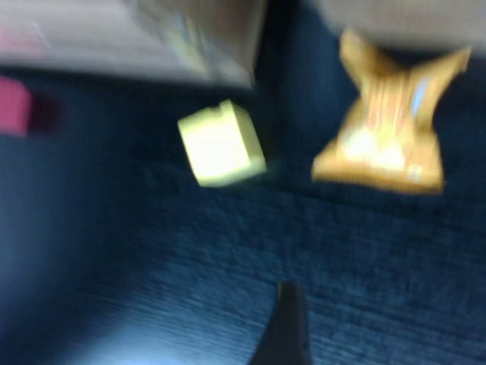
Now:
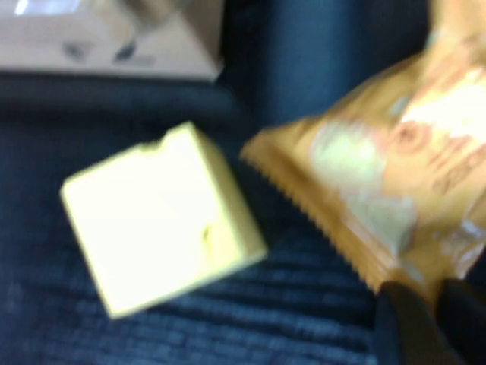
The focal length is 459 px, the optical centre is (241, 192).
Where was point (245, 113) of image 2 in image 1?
[261, 95]
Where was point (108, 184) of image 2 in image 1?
[196, 128]
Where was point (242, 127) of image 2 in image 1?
[259, 102]
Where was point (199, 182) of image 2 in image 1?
[233, 130]
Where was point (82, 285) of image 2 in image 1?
[180, 174]
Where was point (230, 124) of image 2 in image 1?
[254, 100]
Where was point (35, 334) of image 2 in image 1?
[158, 195]
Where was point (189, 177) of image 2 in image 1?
[229, 127]
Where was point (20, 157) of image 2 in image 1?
[152, 111]
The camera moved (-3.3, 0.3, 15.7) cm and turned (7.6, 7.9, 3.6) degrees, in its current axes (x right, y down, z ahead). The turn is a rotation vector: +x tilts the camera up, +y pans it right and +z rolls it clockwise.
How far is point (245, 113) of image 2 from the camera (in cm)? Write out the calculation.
In image 1: (261, 95)
Lens distortion: small
Corrected for the turn = (261, 95) rotated by (-7.6, -7.9, -3.6) degrees = (194, 158)
Parallax in x = 194 - 245 = -51 px
Pixels from centre = 194 - 241 = -47 px
Depth = (focal length * move right - pixels from centre * move ahead) / parallax = (459 * (-3.3) - (-47) * 15.7) / (-51) = (-1514.7 - (-737.9)) / (-51) = -776.8 / (-51) = 15.2 cm
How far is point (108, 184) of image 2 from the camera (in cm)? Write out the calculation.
In image 1: (196, 128)
Lens distortion: small
Corrected for the turn = (196, 128) rotated by (-7.6, -7.9, -3.6) degrees = (129, 194)
Parallax in x = 129 - 108 = 21 px
Pixels from centre = 129 - 241 = -112 px
Depth = (focal length * move right - pixels from centre * move ahead) / parallax = (459 * (-3.3) - (-112) * 15.7) / 21 = (-1514.7 - (-1758.4)) / 21 = 243.7 / 21 = 11.6 cm
